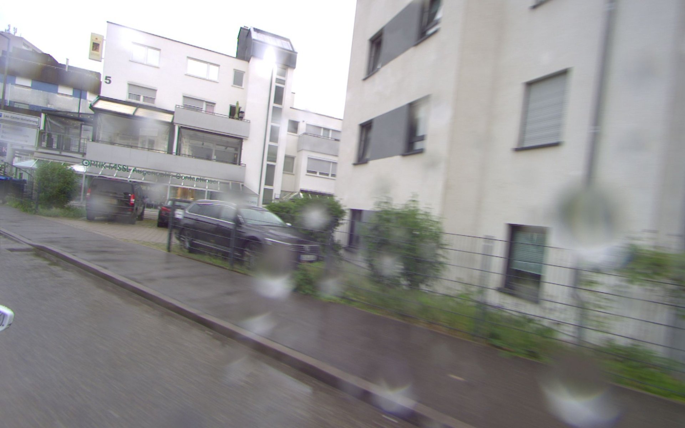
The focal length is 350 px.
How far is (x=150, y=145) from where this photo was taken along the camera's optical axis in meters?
25.5

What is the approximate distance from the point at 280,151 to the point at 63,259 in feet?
76.2

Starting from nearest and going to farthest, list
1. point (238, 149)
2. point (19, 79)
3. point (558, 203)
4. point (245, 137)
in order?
point (558, 203)
point (245, 137)
point (238, 149)
point (19, 79)

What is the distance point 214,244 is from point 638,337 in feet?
25.0

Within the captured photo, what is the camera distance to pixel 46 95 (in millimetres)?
43143

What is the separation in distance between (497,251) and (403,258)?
307 cm

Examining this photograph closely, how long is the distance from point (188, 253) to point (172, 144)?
784 inches

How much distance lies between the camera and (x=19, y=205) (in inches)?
640

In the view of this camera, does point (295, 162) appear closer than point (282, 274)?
No

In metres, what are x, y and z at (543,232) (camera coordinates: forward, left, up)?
(6.76, -3.83, -0.17)

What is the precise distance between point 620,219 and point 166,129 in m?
29.8

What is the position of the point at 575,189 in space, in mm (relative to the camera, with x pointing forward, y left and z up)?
(6098, -4012, 575)

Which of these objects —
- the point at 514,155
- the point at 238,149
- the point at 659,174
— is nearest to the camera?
the point at 659,174

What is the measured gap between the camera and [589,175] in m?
5.76

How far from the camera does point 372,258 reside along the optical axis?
624 centimetres

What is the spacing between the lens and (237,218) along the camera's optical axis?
23.7ft

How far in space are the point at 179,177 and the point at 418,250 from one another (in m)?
25.0

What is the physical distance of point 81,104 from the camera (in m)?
44.6

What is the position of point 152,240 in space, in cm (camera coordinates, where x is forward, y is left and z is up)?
(1183, 644, -55)

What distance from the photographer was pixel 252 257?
306 inches

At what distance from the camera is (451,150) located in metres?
7.72

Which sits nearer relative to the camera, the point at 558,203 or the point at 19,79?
the point at 558,203

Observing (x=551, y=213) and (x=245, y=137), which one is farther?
(x=245, y=137)
